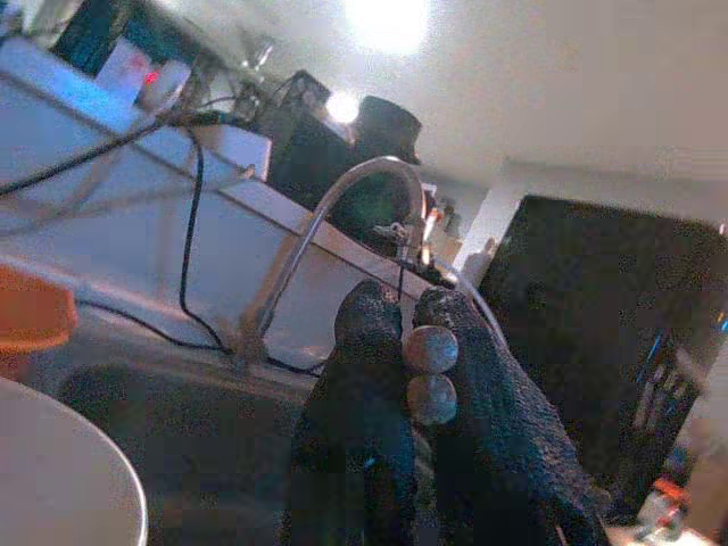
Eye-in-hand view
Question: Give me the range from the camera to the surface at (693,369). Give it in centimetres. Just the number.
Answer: 65

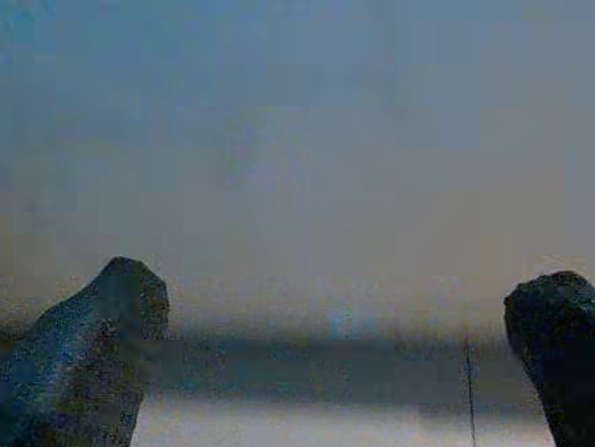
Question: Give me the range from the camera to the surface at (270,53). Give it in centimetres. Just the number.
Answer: 31

